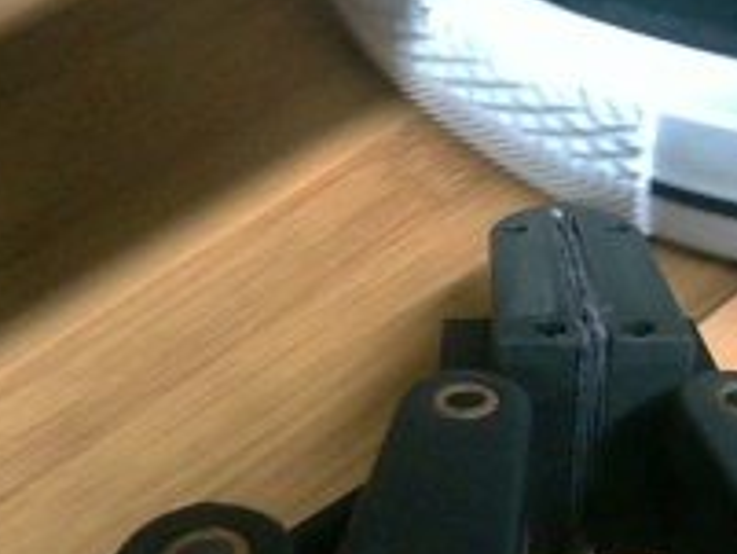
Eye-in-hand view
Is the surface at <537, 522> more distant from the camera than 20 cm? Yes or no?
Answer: No
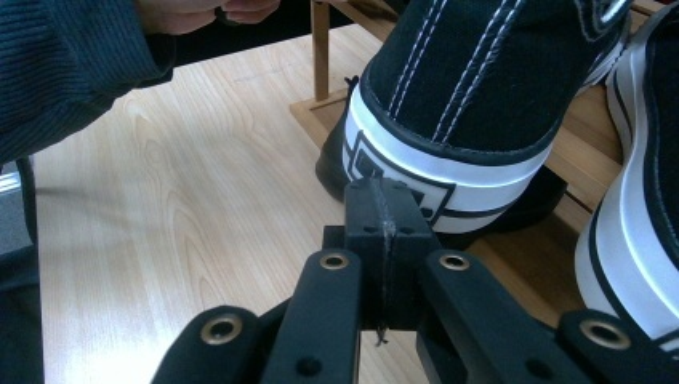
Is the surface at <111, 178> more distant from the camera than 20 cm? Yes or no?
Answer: Yes
